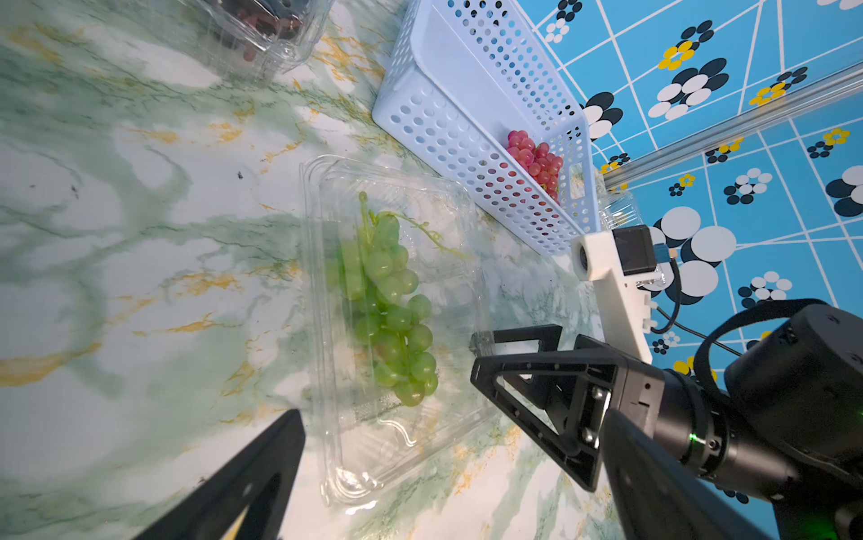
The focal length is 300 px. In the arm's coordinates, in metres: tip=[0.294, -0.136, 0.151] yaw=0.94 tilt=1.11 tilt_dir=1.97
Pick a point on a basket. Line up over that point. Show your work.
Basket: at (443, 126)
Where the gripper would land: (283, 410)
Gap right in the image ≈ 0.071 m
Gap up in the image ≈ 0.217 m
Image right, in the arm's axes = (cos(yaw), sin(yaw)) = (cos(0.94), sin(0.94)) = (0.590, 0.808)
Image up, in the arm's axes = (-sin(yaw), cos(yaw)) = (-0.808, 0.590)
Move = gap right * image right + gap up * image up = 0.071 * (0.590, 0.808) + 0.217 * (-0.808, 0.590) = (-0.133, 0.185) m
Target = tip + move = (0.294, -0.136) + (-0.133, 0.185) = (0.161, 0.049) m
Distance to move = sqrt((-0.133)^2 + 0.185^2) = 0.228 m
Lined up before moving (within 0.02 m)? 0.228 >= 0.02, so no
